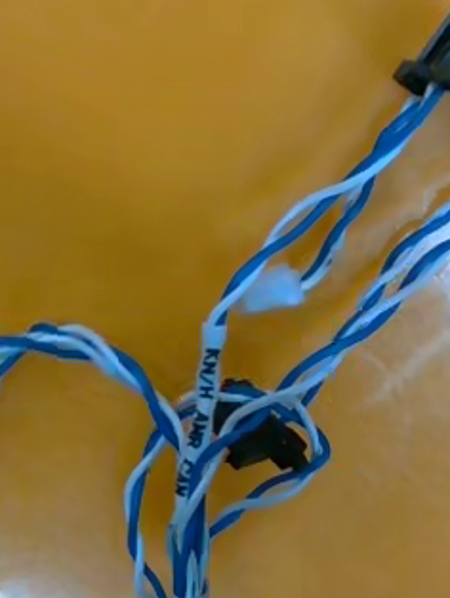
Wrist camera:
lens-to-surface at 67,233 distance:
9.7 centimetres.
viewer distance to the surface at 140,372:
10.4 centimetres.
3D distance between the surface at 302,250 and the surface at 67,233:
3.1 centimetres.
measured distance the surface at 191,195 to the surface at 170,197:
0.3 centimetres.
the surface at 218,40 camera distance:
9.1 centimetres.
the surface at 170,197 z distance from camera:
9.7 centimetres.
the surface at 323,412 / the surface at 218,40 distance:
5.4 centimetres.
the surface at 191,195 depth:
9.7 centimetres.
